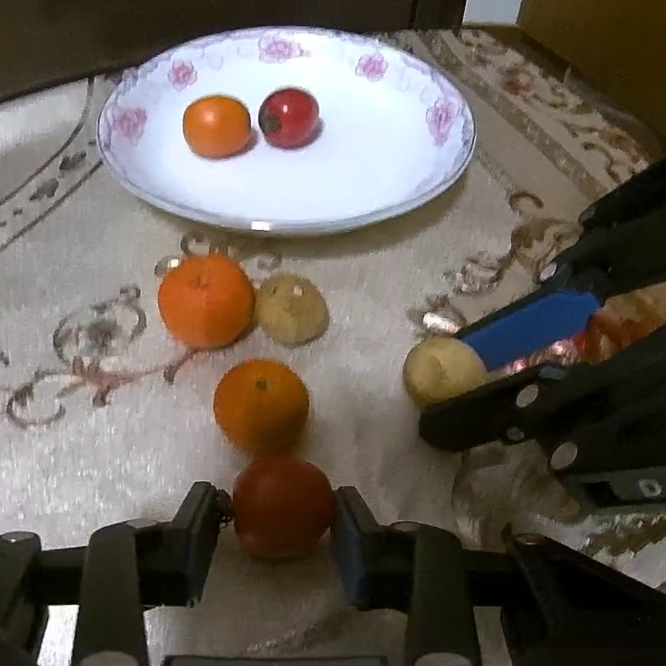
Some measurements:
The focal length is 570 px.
<question>Which has more distance from the camera: the orange fruit near (208, 295) or the white plate near (394, 140)? Use a full sentence.</question>
<answer>Of the two, the white plate near (394, 140) and the orange fruit near (208, 295), the farther is the white plate.</answer>
<question>Find the true width of the orange fruit near (208, 295). [centimetres] Use a full sentence.</question>
<answer>Side to side, the width of the orange fruit near (208, 295) is about 3 centimeters.</answer>
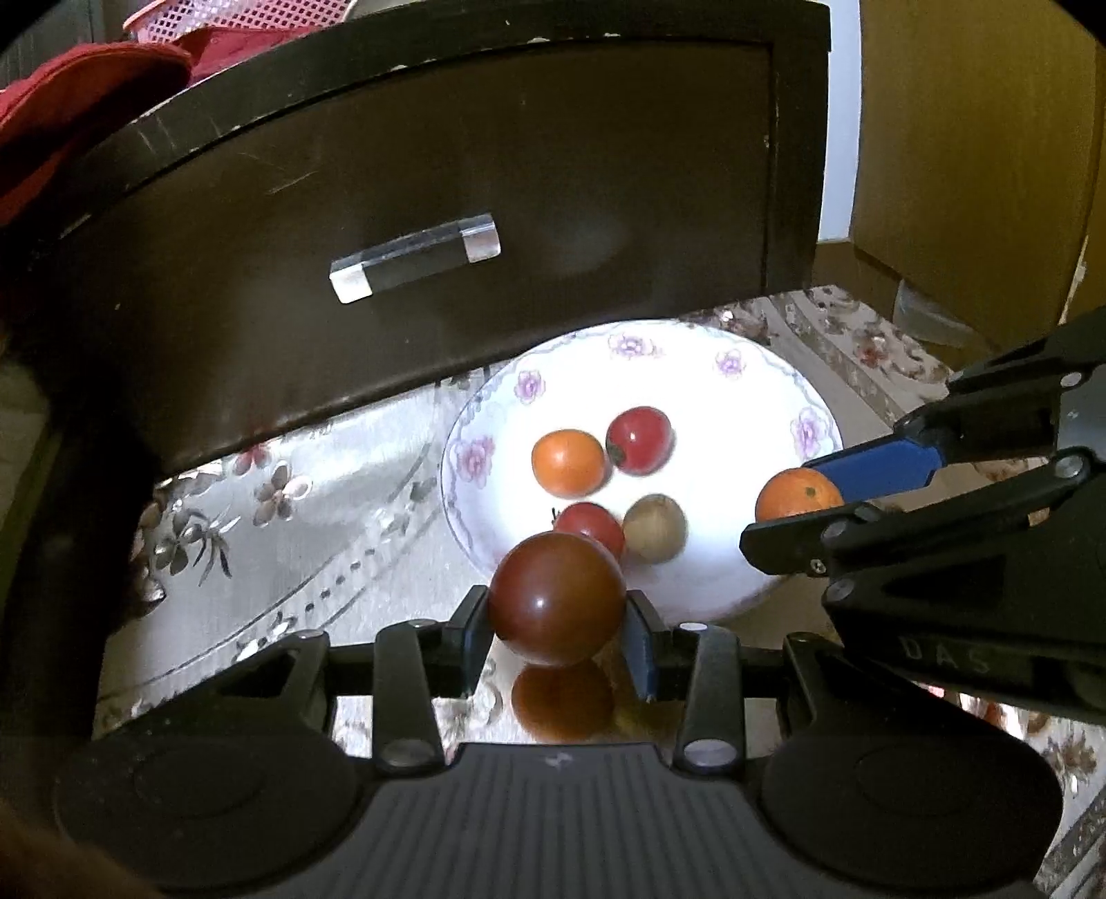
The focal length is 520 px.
<question>Which has more distance from the camera: the white flowered plate near (746, 420) or the brown fruit near (558, 588)? Use a full sentence.</question>
<answer>Of the two, the brown fruit near (558, 588) and the white flowered plate near (746, 420), the farther is the white flowered plate.</answer>
<question>Find the true width of the brown fruit near (558, 588). [centimetres] Use a full sentence.</question>
<answer>Side to side, the width of the brown fruit near (558, 588) is about 4 centimeters.</answer>
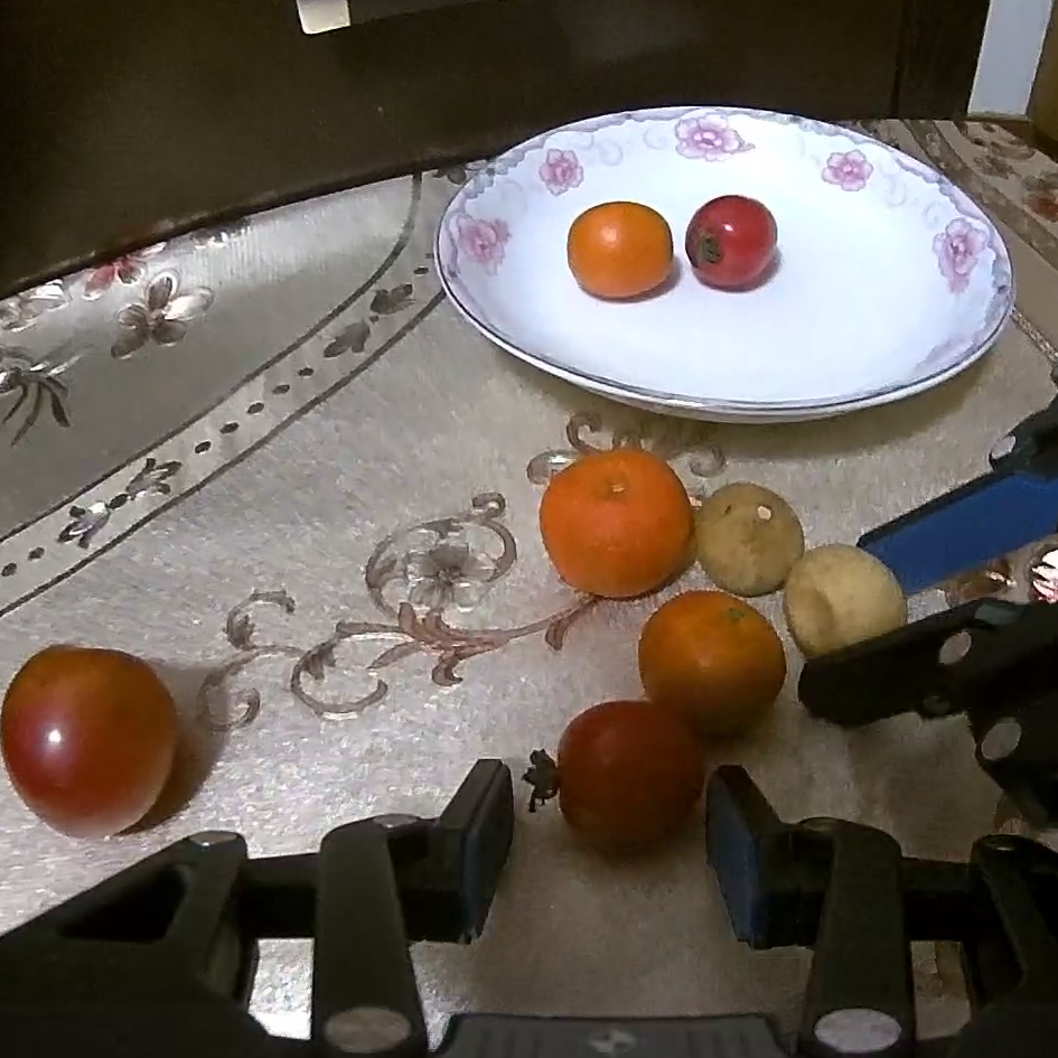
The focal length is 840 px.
<question>Which has more distance from the camera: the white plate near (886, 295) or the orange fruit near (612, 512)? Use a full sentence.</question>
<answer>Of the two, the orange fruit near (612, 512) and the white plate near (886, 295), the farther is the white plate.</answer>
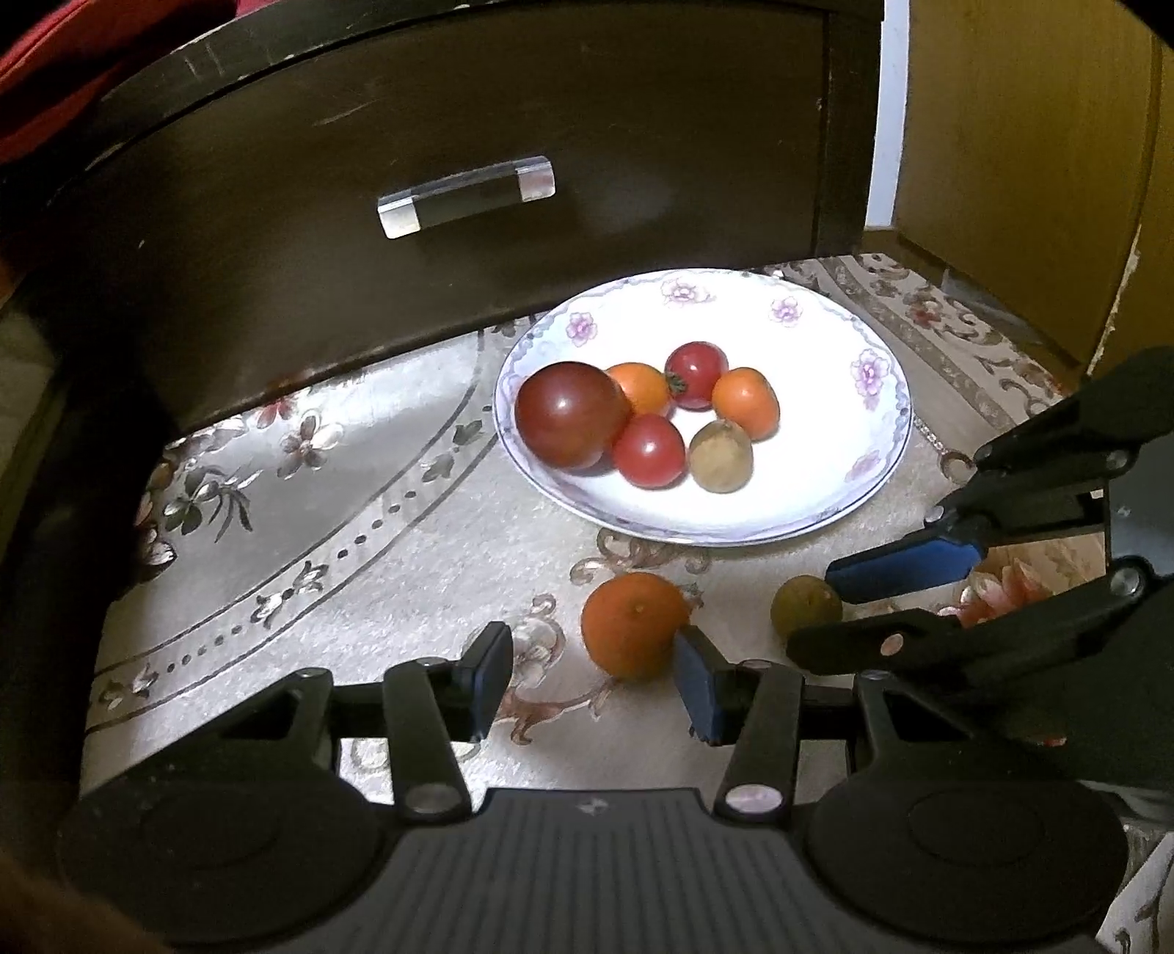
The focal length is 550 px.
<question>Which has more distance from the camera: the large dark tomato near (572, 412) or the patterned desk cloth near (352, 525)? Use a full sentence.</question>
<answer>Of the two, the patterned desk cloth near (352, 525) and the large dark tomato near (572, 412), the farther is the patterned desk cloth.</answer>
